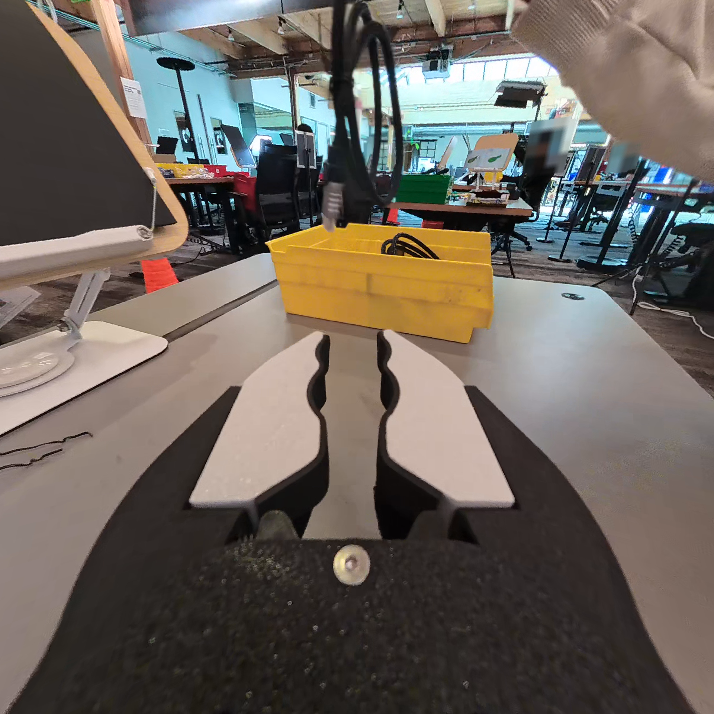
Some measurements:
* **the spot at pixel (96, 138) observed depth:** 10.9 inches.
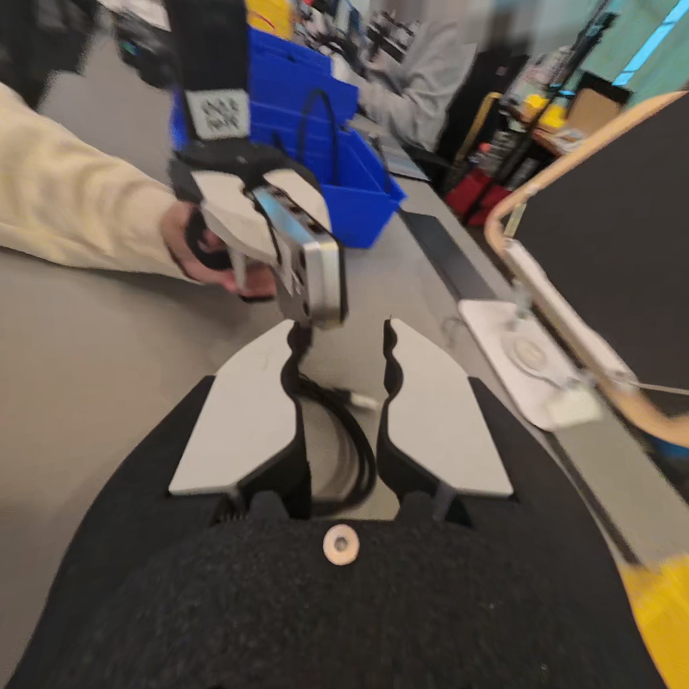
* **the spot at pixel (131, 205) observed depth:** 10.8 inches.
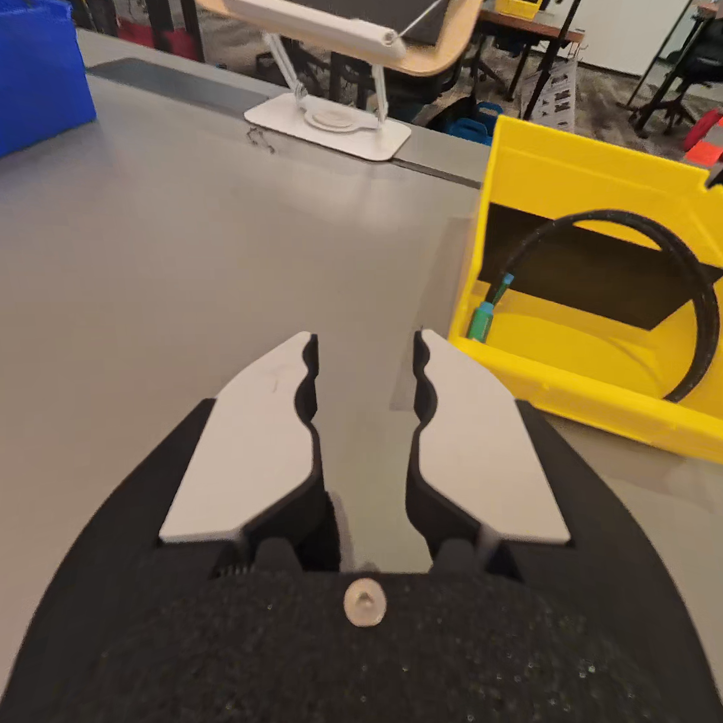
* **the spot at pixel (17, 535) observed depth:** 6.7 inches.
